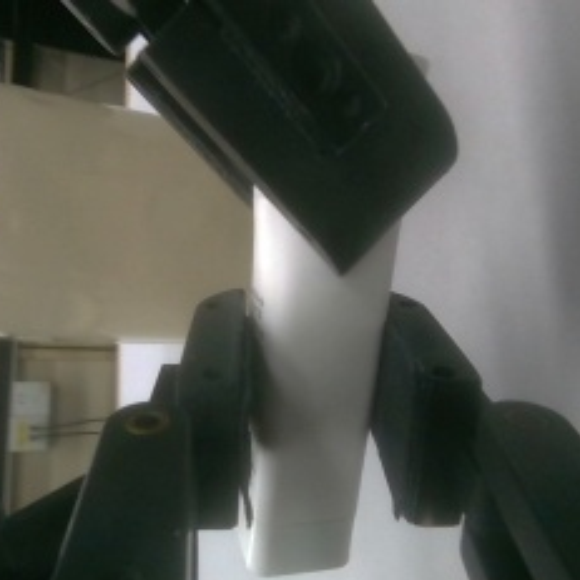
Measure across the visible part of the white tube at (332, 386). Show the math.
Actual span ≈ 1.9 cm
Edges: (260, 384), (373, 388)
Span in pixels = sqrt((373 - 260)^2 + (388 - 384)^2) = 113 px
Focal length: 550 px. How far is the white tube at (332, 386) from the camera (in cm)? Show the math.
Depth = focal length * actual span / span in pixels = 550 * 1.9 / 113 = 9.2 cm
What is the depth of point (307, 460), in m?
0.095
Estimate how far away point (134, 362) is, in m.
0.390
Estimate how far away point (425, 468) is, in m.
0.077
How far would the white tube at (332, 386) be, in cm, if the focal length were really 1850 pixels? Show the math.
Depth = focal length * actual span / span in pixels = 1850 * 1.9 / 113 = 31.1 cm
